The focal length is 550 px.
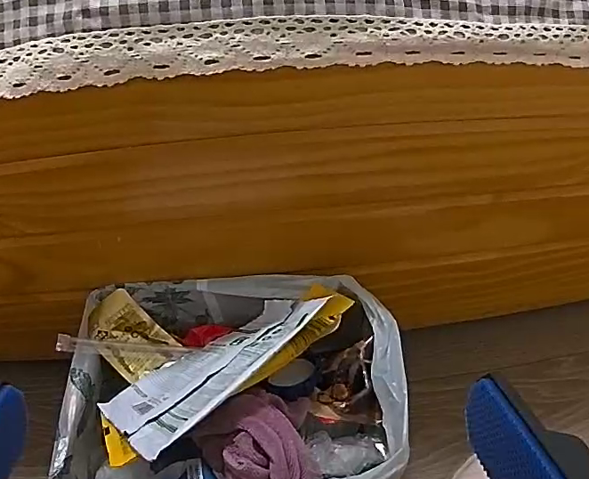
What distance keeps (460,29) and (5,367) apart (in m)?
0.62

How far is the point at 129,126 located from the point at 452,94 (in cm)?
21.8

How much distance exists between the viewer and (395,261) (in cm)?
48.5

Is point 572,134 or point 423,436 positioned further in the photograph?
point 423,436

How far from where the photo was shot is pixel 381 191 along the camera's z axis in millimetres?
415

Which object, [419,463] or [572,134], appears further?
[419,463]

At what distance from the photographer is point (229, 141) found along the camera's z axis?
14.29 inches

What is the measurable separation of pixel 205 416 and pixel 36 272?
21.8cm

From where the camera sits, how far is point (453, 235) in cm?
46.8

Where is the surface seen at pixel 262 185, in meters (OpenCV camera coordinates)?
(-0.023, -0.039, 0.397)

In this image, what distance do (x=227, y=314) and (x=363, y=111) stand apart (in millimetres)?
219

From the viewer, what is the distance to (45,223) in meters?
0.40

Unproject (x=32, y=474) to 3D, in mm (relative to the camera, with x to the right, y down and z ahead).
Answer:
(-284, 264, 518)

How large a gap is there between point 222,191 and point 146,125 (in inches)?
3.09

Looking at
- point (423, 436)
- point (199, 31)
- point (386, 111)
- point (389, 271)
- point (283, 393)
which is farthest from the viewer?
point (423, 436)

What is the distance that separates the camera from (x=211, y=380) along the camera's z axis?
1.244 feet

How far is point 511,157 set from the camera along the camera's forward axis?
0.40 metres

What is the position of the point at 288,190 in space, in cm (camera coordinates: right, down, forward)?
(-0.4, -3.6, 40.3)

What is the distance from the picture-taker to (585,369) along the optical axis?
0.61 metres

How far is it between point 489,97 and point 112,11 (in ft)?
0.84

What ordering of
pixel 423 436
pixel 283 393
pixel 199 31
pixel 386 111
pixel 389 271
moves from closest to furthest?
pixel 199 31 < pixel 386 111 < pixel 283 393 < pixel 389 271 < pixel 423 436

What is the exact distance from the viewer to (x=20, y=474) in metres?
0.52

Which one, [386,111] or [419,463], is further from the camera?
[419,463]
